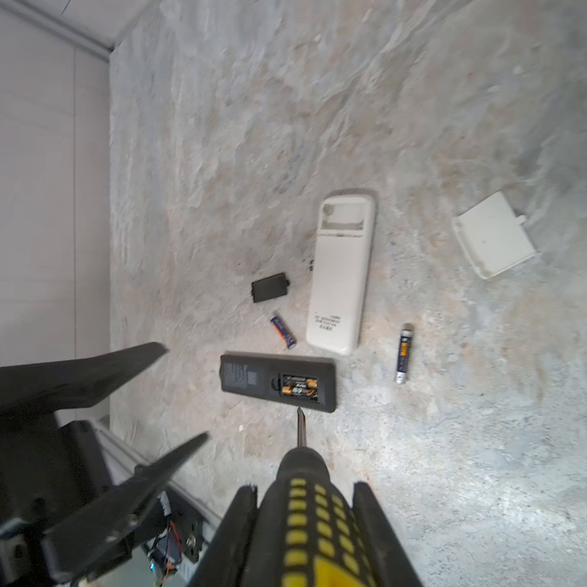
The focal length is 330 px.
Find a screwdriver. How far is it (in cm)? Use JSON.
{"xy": [306, 523], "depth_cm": 6.7}
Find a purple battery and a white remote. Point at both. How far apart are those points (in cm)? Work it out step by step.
Purple battery: at (283, 331), depth ~ 36.1 cm
White remote: at (344, 272), depth ~ 29.6 cm
Difference across the image ~ 7.7 cm
Depth difference = 36.1 - 29.6 = 6.5 cm
Total distance = sqrt(difference across the image**2 + depth difference**2) = sqrt(7.7**2 + 6.5**2) = 10.1 cm
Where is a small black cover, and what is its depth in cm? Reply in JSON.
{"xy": [269, 287], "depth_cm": 37.9}
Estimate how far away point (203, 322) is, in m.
0.469
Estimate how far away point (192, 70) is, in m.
0.464
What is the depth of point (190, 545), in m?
0.480
